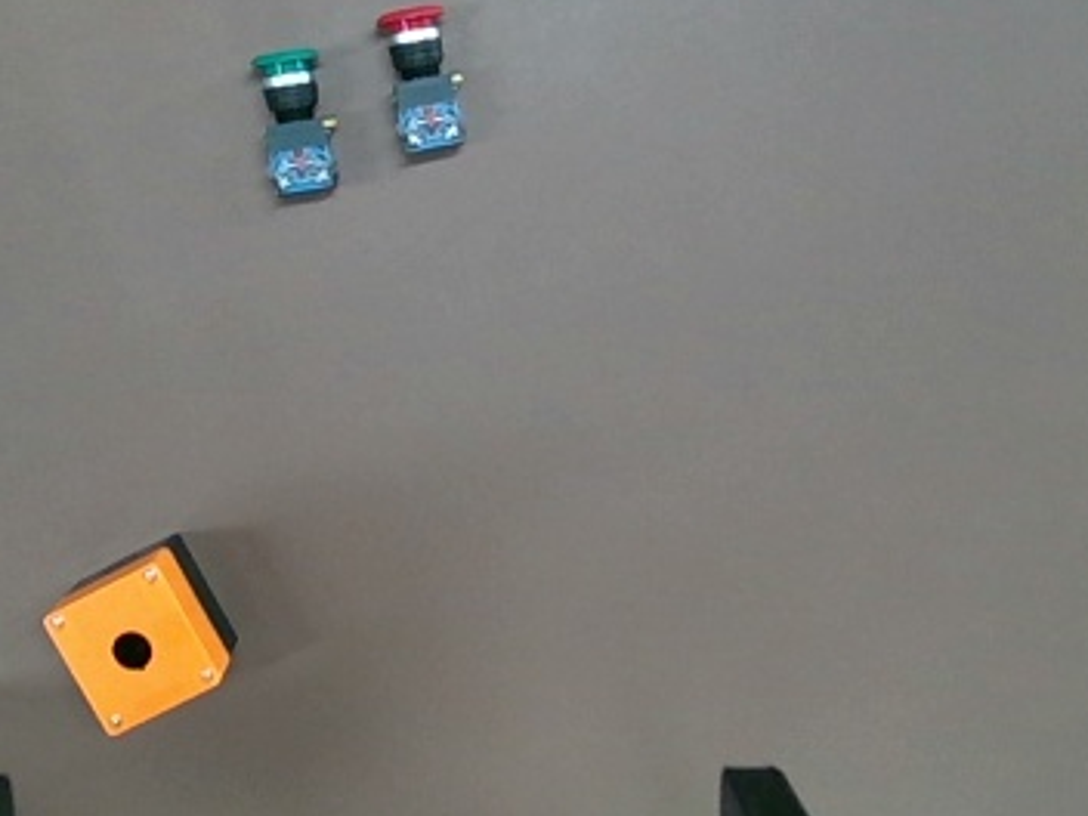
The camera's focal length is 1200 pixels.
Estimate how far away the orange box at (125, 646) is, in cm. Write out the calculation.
Actual size ≈ 8.7 cm
Edges: (73, 675), (214, 598)
Size in pixels = √((214 - 73)² + (675 - 598)²) = 161 px
Distance = focal length × actual size / size in pixels = 1200 × 8.7 / 161 = 64.8 cm
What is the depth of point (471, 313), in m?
0.699
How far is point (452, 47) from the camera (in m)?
0.678
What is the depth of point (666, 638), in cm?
72.7
